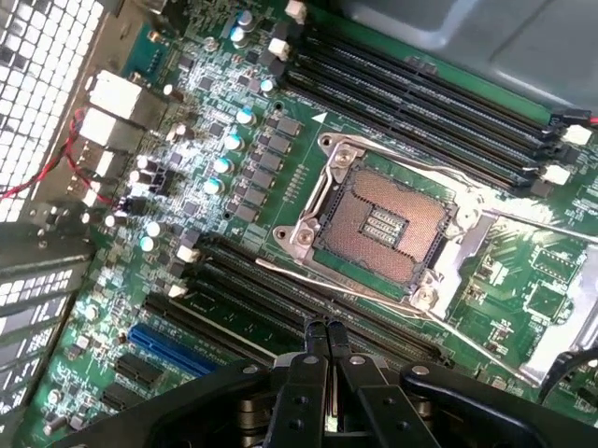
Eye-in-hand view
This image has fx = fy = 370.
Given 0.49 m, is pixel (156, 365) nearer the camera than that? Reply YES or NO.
YES
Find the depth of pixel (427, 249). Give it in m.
0.19 m from the camera.
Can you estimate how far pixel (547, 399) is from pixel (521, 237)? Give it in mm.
Straight line: 86 mm.
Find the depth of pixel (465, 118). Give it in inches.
That's 7 in.
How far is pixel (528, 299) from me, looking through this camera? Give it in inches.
It's 7 in away.
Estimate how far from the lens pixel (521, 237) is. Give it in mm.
It's roughly 188 mm from the lens.
